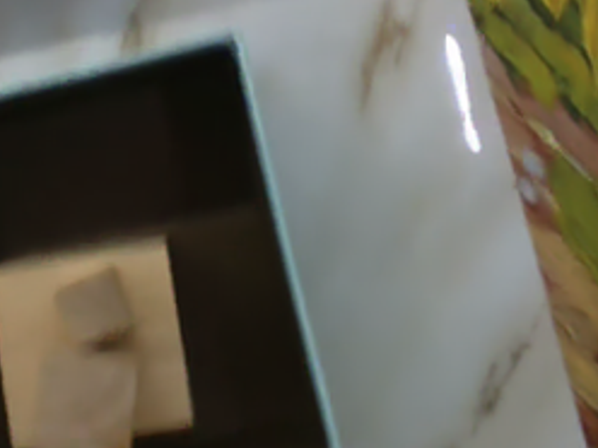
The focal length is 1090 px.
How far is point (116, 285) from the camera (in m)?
0.341
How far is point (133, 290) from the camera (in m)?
0.353
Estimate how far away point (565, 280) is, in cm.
41.0
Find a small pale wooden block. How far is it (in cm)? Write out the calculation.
Location: (92, 297)
Edge pixels: (64, 321), (126, 301)
Span in the image = √((126 - 64)² + (321 - 301)²) = 65 px
Real span ≈ 2.0 cm
Depth = focal length · real span / span in the image = 1090 · 2.0 / 65 = 33.5 cm
